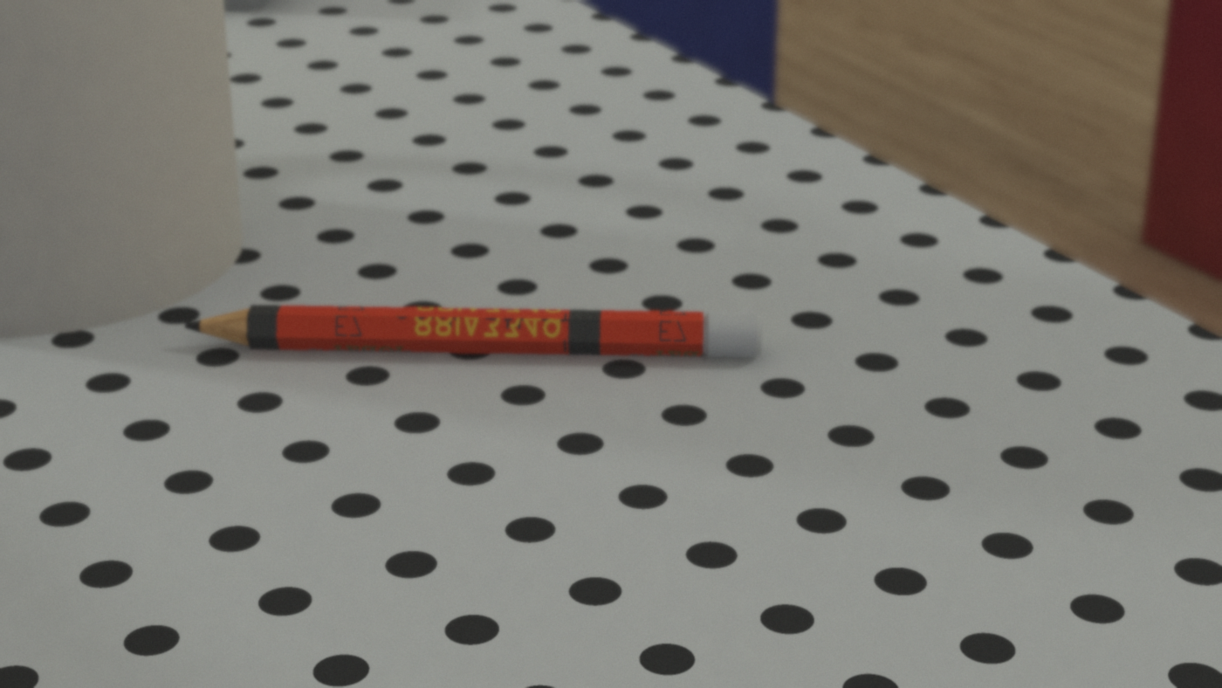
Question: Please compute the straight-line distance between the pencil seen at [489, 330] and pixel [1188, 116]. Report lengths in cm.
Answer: They're about 201.3 centimetres apart.

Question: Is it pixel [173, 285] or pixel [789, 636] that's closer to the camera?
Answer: I'd say pixel [789, 636].

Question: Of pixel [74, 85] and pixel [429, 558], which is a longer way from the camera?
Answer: Pixel [74, 85], by depth.

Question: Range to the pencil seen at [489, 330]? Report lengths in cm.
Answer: Around 40.3 centimetres.

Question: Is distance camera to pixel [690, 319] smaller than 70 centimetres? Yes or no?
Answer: Yes

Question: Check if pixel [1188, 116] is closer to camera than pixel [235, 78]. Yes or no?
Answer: No

